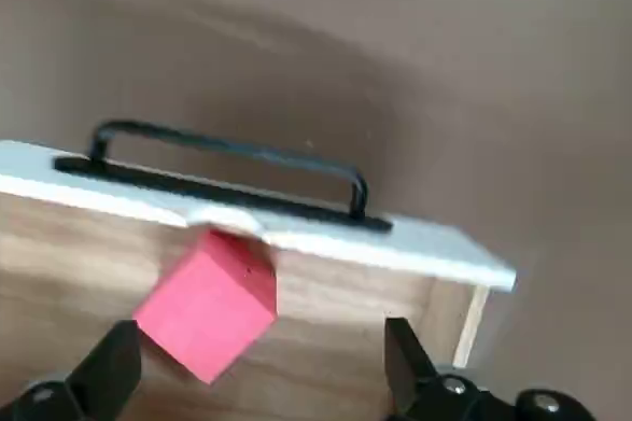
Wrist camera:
The distance from the fingertips to the dark handle located at column 107, row 130 is 0.153m.
